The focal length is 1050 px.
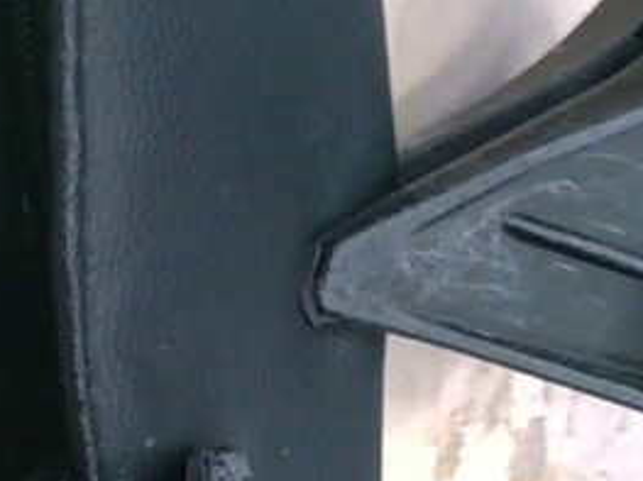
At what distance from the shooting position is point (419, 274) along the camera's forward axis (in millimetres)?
183

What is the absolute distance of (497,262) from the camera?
0.620ft

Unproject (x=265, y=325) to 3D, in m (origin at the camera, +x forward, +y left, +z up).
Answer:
(0.166, 0.009, -0.014)

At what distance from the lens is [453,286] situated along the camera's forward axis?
0.613ft

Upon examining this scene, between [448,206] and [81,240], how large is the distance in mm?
71

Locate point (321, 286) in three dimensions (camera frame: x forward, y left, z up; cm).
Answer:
(17.5, 0.1, -0.8)

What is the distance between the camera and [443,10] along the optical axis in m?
0.246

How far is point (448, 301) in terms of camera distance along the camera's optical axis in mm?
187

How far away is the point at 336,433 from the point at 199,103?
0.065 m

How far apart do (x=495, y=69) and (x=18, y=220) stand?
0.510 feet

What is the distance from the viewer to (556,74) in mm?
202

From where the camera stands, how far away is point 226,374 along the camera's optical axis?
0.513 ft

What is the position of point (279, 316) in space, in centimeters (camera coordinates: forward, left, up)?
(16.8, 0.7, -1.2)

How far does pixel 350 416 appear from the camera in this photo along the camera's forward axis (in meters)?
0.186

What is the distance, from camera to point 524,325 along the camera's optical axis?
0.634ft
